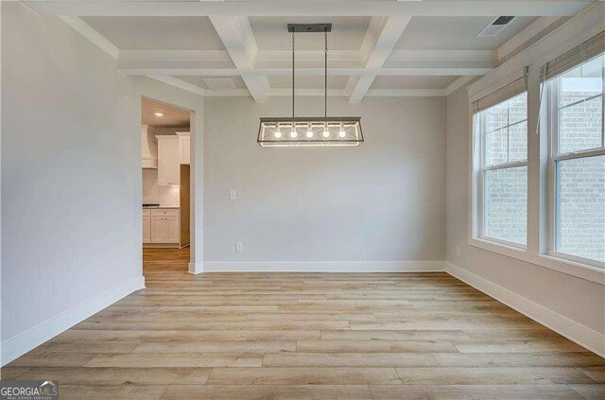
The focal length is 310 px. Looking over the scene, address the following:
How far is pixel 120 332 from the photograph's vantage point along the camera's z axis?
106 inches

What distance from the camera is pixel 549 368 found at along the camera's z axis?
7.06ft

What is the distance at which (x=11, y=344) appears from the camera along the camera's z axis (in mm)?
2238

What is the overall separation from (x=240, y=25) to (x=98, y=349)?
9.70 feet

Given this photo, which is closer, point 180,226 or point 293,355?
point 293,355

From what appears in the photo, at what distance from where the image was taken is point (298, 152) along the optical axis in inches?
189

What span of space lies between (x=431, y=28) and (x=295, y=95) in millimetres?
2214

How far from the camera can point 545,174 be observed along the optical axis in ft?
9.44

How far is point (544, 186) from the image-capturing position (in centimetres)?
288

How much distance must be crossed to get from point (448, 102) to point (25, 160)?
5055 millimetres

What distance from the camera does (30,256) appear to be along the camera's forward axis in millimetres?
2414

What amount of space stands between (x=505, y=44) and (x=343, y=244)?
3186 millimetres

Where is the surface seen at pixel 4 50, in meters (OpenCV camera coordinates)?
(-2.10, -1.05, 2.19)

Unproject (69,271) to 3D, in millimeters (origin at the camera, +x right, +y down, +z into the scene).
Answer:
(-2114, 652, 2826)

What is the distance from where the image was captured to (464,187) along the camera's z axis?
168 inches

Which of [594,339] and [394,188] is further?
[394,188]

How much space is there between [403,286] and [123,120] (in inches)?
156

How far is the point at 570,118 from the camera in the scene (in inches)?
106

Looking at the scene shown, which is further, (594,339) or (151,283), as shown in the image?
(151,283)

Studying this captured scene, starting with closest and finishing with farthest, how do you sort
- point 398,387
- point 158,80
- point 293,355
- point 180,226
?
1. point 398,387
2. point 293,355
3. point 158,80
4. point 180,226

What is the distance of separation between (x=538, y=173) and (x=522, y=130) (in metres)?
0.61

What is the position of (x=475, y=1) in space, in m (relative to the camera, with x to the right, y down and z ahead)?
(1.29, -1.48, 2.32)

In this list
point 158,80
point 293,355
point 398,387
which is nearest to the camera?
point 398,387
